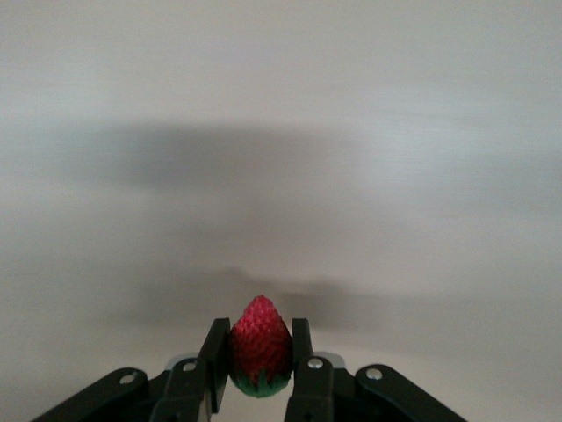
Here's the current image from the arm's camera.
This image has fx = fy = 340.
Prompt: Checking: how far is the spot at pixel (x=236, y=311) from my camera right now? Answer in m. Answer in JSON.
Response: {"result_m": 0.199}

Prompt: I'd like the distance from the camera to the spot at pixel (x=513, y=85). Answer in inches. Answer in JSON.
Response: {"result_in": 6.5}

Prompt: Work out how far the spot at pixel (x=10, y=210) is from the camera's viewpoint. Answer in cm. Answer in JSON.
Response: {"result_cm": 19.7}

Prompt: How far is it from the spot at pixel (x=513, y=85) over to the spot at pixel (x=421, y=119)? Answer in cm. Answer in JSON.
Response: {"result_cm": 4.6}

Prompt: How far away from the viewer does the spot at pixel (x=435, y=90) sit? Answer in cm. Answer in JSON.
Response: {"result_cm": 16.8}

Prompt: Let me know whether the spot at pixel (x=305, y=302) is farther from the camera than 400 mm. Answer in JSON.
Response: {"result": false}

